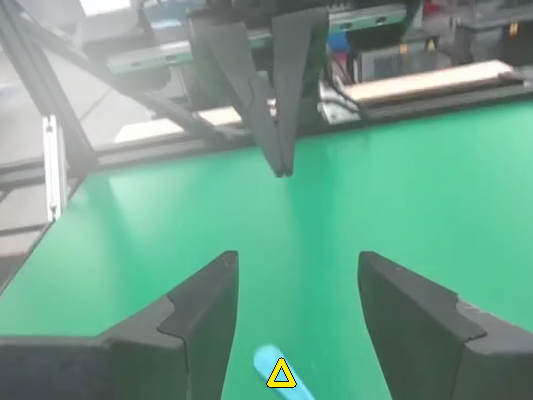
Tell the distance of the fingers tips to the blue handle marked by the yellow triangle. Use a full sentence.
The blue handle marked by the yellow triangle lies roughly 18.7 cm from the fingertips.
